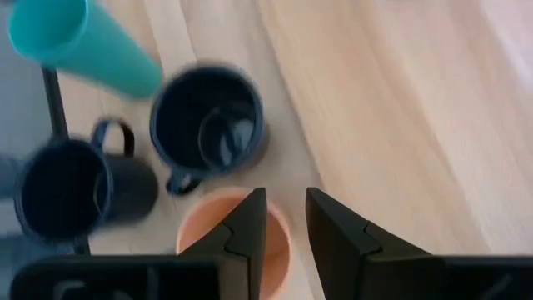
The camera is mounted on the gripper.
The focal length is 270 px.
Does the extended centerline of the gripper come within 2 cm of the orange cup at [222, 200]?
no
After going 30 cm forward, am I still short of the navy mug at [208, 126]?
no
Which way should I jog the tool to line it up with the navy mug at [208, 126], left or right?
left
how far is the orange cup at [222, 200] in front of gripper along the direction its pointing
6.2 cm
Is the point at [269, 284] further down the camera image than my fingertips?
yes
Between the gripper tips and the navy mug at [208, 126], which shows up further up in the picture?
the navy mug at [208, 126]
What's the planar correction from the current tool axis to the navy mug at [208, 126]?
7.9 cm to the left, 2.8 cm down
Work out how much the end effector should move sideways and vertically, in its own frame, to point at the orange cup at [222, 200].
3.9 cm to the left, 3.8 cm down
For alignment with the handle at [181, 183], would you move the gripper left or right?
left
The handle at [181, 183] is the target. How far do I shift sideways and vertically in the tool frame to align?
8.9 cm to the left, 6.1 cm down
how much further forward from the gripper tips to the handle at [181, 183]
12.9 cm
